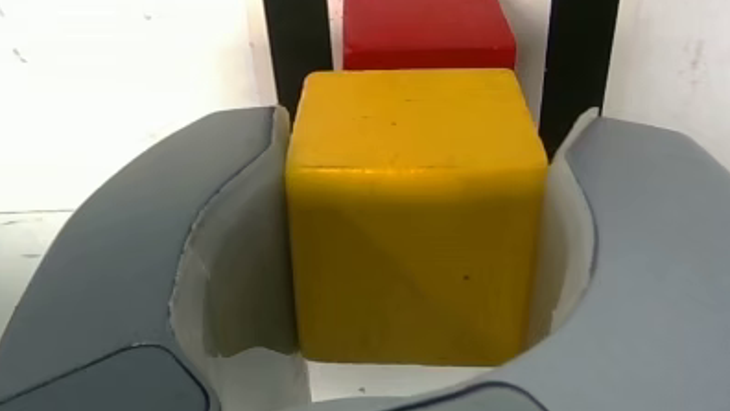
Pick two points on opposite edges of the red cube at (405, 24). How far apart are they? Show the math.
Physical span: about 4.0 cm
Opposite edges: (343, 24), (509, 24)
Span in the image = 509 - 343 = 166 px
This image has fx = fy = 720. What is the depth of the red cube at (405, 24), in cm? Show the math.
Distance = focal length * physical span / span in the image = 720 * 4.0 / 166 = 17.3 cm
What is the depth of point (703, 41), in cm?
20.0
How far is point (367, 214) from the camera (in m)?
0.11
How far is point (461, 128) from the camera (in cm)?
11.5
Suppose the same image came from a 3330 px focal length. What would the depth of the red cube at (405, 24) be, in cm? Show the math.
Distance = focal length * physical span / span in the image = 3330 * 4.0 / 166 = 80.2 cm
